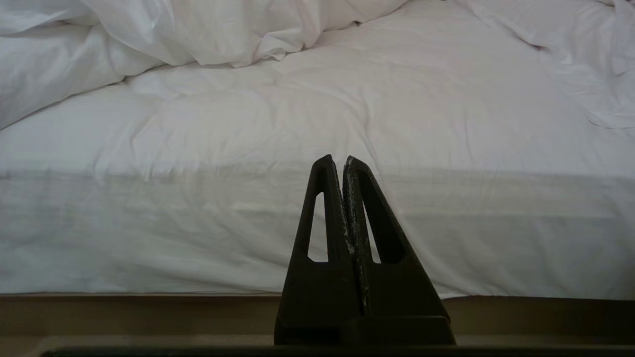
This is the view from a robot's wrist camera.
Query: Need depth of the point at 416,234 from the camera. (Unit: inches)
Result: Looks like 16.5 inches.
Query: From where this photo was taken, how far away is the point at 484,271, in inches?
Result: Maybe 17.8 inches.
Query: Figure out whether the point at 74,201 or the point at 457,25 is nearer the camera.
Result: The point at 74,201 is closest.
Query: Could you work out the distance between the point at 108,154 and the point at 74,201, in inches?
Result: I'd say 3.2 inches.
Query: Straight-line distance, the point at 484,271 to the point at 458,241, in inches?
Result: I'd say 3.0 inches.
Query: Quick one: depth of the point at 62,166, in inches?
Result: Approximately 16.0 inches.
Query: Does the point at 458,241 fall at a range of less than 8 inches from the camera?
Result: No
